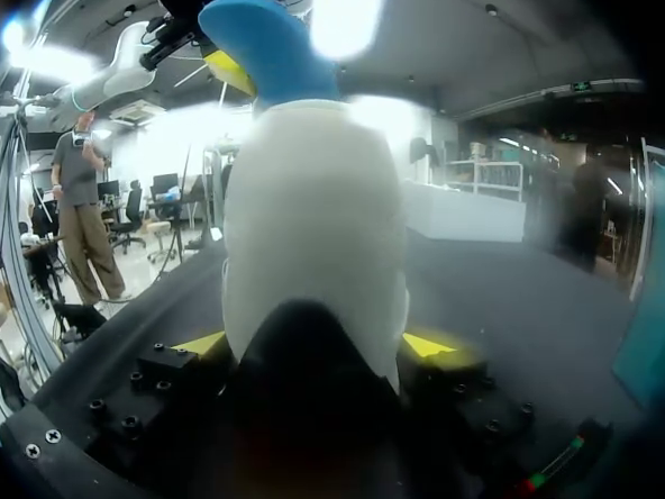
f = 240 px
**What's the camera depth reading for point (435, 146), in m? Answer in JSON.**
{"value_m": 4.54}

**From this vantage point, how far off is point (154, 130), in m? Answer in JSON.**
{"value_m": 3.36}

**Estimate the camera's range to point (330, 162). (Unit: m) Answer in JSON.**
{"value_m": 0.07}

**Of point (389, 212) and point (413, 130), which has the smaller depth? Answer in JSON.**
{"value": "point (389, 212)"}

**Please determine whether point (134, 152) is closer to the camera than point (220, 345). Answer in JSON.**
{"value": false}

